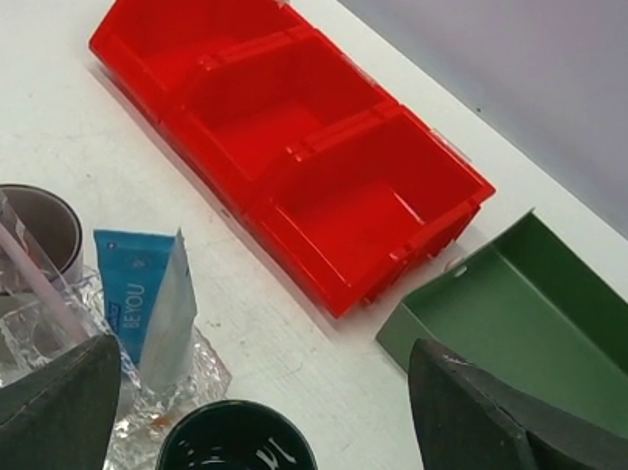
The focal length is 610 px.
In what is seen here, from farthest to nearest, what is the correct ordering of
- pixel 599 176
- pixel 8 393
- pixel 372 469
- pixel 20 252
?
pixel 599 176 → pixel 372 469 → pixel 20 252 → pixel 8 393

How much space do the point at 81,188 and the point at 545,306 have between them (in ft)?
1.42

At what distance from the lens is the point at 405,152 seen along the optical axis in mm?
580

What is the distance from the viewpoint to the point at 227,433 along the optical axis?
362mm

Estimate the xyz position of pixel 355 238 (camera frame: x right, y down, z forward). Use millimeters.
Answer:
(37, 3, 560)

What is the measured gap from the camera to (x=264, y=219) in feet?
1.64

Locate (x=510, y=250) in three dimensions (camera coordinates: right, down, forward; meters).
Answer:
(0.186, 0.015, 0.592)

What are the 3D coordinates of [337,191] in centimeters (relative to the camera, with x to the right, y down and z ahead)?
(2.1, -4.0, 58.3)

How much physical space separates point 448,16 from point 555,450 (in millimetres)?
760

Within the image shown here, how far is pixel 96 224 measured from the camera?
495 millimetres

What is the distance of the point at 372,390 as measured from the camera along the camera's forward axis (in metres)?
0.47

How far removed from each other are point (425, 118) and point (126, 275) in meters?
0.47

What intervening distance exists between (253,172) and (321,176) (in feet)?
0.24

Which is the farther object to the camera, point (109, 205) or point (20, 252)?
point (109, 205)

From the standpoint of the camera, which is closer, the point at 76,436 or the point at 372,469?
the point at 76,436

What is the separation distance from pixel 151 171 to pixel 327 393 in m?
0.25

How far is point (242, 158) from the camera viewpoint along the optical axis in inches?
22.84

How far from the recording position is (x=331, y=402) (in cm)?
45.6

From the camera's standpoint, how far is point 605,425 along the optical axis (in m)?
0.52

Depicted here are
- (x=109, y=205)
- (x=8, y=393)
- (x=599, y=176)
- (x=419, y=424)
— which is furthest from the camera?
(x=599, y=176)

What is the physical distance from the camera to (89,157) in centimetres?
53.6

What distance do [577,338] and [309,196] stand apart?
277 mm

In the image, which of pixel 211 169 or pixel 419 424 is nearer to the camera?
pixel 419 424
